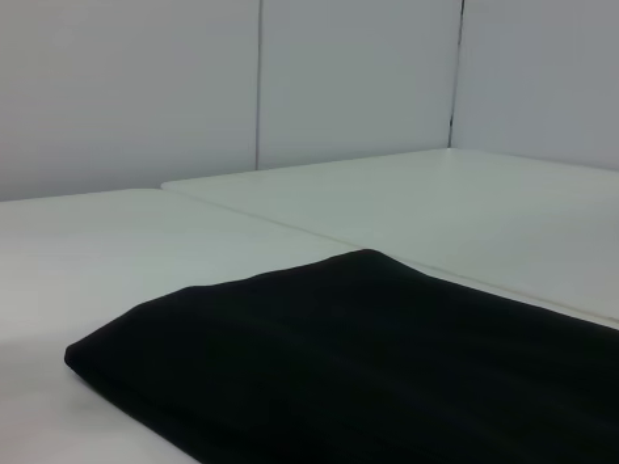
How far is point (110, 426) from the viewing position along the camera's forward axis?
36.3cm

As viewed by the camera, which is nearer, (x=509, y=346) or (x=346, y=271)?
(x=509, y=346)

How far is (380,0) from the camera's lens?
3.756 ft

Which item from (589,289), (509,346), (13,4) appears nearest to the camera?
(509,346)

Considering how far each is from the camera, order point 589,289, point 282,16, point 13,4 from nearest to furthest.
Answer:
1. point 589,289
2. point 13,4
3. point 282,16

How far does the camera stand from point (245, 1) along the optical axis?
1.000m

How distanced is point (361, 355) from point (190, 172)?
60.6 cm

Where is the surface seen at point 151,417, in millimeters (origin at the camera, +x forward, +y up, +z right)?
(366, -85, -72)

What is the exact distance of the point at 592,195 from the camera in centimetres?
96.2

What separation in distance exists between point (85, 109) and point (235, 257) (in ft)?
1.186

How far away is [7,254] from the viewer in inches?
24.33

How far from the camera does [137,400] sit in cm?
38.1

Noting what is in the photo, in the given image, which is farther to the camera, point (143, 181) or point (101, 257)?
point (143, 181)

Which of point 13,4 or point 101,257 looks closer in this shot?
point 101,257

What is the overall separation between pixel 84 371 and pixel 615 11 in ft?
3.120

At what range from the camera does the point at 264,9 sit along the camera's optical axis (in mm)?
1020

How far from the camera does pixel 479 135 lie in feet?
4.184

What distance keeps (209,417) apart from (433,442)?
0.333ft

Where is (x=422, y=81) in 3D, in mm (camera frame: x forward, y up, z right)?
(1238, 235, 177)

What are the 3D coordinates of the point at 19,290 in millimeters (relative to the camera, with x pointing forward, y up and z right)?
(539, -39, -197)

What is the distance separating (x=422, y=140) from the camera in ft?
4.164

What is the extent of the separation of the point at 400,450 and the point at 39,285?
0.310m

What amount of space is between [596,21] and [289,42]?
43.3cm
